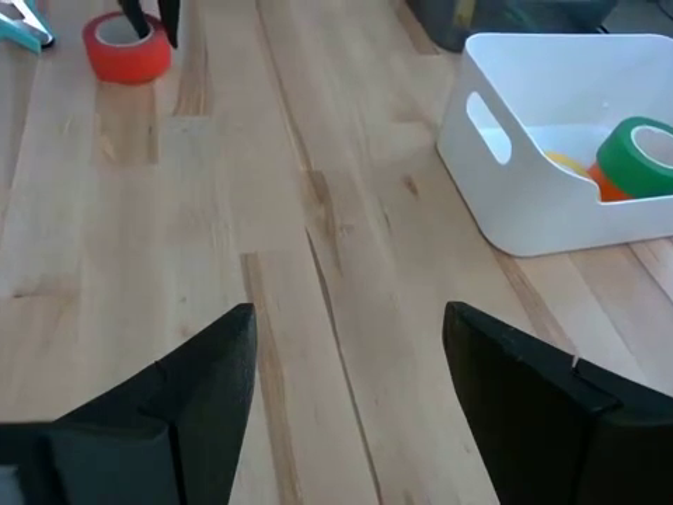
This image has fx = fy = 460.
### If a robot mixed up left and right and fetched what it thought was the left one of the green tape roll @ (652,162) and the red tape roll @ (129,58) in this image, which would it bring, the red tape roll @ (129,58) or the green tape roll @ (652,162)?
The green tape roll.

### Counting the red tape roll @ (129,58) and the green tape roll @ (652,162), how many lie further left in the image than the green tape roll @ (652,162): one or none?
One.

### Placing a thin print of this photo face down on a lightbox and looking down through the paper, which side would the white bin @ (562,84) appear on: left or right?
Left.

